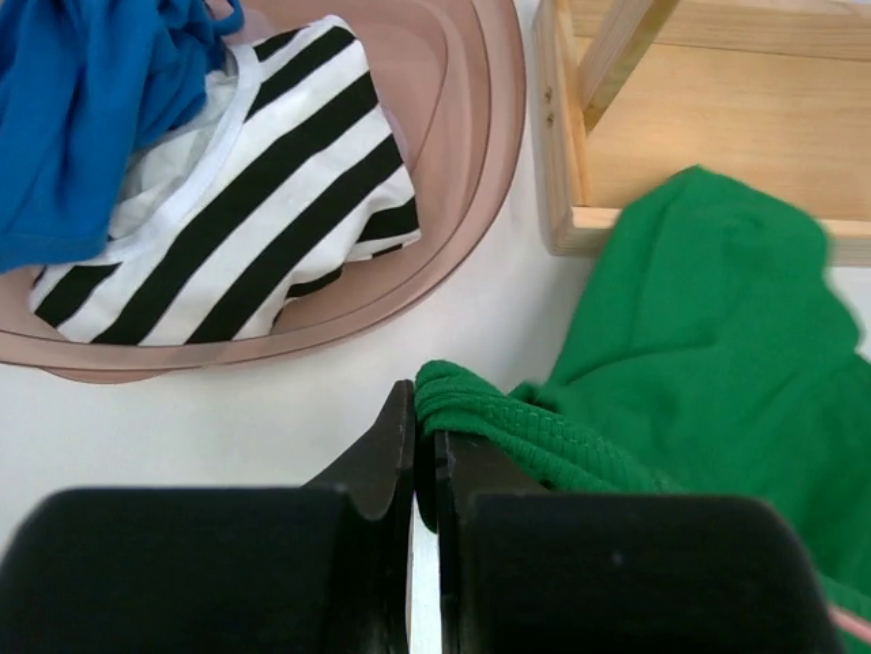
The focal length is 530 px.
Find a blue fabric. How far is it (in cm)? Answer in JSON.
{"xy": [101, 75], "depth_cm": 25.5}
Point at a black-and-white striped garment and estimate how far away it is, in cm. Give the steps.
Position in the image: (297, 190)
Edge pixels: (44, 319), (379, 108)
Size in pixels = √((379 - 44)² + (319 - 108)²) = 396 px
Actual size ≈ 23.7 cm
Distance from the camera = focal length · actual size / size in pixels = 530 · 23.7 / 396 = 31.7 cm
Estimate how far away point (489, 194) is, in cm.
31.2
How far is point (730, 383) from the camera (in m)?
0.360
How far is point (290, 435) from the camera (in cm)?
35.7
